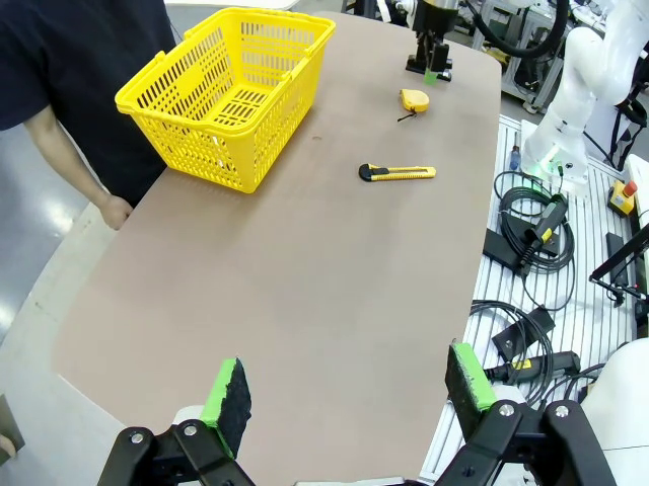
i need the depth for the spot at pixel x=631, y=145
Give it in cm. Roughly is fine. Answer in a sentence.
The spot at pixel x=631, y=145 is at a depth of 160 cm.
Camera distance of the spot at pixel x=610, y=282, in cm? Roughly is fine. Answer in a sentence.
The distance from the camera to the spot at pixel x=610, y=282 is 71 cm.
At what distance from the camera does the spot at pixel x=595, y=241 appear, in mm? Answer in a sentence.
The depth of the spot at pixel x=595, y=241 is 776 mm.
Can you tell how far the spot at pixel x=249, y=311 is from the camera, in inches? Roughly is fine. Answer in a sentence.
Relative to the camera, the spot at pixel x=249, y=311 sits at a depth of 21 in.
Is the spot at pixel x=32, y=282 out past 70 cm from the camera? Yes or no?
Yes
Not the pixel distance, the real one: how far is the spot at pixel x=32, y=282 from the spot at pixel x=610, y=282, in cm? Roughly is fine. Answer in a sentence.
Measured point to point, the spot at pixel x=32, y=282 and the spot at pixel x=610, y=282 are 234 cm apart.
